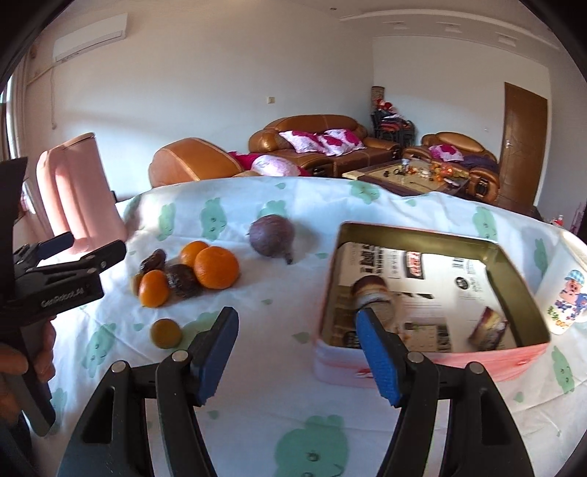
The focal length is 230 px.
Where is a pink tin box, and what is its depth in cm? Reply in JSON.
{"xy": [339, 363], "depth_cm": 11.8}
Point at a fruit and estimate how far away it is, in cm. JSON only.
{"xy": [217, 264], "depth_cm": 20.8}
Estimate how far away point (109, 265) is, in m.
0.136
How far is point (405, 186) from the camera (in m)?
1.386
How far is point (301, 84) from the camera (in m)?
2.492
